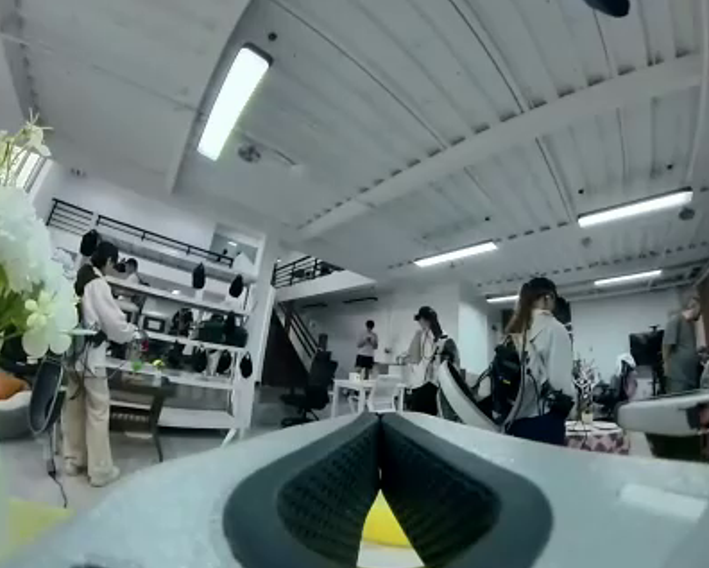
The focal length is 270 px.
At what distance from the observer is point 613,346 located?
349.5cm

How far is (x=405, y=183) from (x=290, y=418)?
11.155ft

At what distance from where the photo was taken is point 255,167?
2764mm

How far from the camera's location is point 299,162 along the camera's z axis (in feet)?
8.668

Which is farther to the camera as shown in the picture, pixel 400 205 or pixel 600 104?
pixel 400 205

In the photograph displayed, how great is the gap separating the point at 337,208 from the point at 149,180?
2.423 metres

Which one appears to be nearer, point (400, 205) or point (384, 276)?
point (400, 205)

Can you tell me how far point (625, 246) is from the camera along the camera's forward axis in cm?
303.5

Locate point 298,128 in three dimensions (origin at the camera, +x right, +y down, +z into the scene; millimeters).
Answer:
(-519, -1383, 2201)

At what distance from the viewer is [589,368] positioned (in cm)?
355.1

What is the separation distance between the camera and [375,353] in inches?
192.78

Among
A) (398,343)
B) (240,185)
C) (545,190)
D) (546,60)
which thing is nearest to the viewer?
(546,60)

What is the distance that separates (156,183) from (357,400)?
3.748m

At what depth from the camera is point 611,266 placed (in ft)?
11.763

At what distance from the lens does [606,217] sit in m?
2.026

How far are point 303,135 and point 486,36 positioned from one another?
5.494 feet

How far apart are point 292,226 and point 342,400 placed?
2.726 meters

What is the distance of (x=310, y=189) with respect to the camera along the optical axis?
3.081 m

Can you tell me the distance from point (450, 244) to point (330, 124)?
2612mm

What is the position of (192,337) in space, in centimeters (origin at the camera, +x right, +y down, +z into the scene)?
(-179.1, 59.2, 275.8)

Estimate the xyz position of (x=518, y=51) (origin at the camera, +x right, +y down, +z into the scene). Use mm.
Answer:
(1021, -1506, 1218)

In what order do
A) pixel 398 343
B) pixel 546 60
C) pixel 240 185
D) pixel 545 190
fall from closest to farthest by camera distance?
pixel 546 60 → pixel 545 190 → pixel 240 185 → pixel 398 343
